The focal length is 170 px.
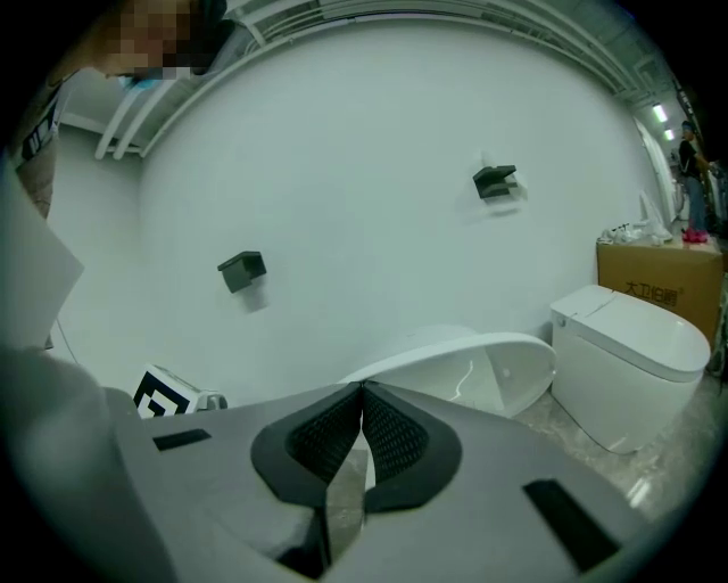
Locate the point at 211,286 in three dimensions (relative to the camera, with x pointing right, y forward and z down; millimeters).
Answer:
(-821, 731, -24)

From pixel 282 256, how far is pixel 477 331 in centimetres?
89.6

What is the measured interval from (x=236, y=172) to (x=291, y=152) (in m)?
0.316

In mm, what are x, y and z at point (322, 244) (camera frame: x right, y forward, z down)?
(-170, 656, -185)

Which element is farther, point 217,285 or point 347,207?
point 217,285

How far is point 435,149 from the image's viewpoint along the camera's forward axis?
56.0 cm

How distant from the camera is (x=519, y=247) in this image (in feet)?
1.938

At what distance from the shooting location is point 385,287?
2.176 feet

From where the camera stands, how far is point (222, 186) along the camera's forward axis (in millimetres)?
641

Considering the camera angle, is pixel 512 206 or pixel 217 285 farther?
pixel 217 285

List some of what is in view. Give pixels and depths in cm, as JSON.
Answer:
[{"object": "curved white wall", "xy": [374, 171], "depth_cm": 59.5}]

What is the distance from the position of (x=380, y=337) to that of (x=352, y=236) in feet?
1.390

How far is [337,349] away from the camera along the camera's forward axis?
721mm

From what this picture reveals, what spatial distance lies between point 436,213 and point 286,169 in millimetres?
658

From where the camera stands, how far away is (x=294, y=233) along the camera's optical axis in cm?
65.8

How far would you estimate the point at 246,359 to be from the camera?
77.8 cm

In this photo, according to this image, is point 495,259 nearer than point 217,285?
Yes

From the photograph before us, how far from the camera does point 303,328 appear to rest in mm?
719
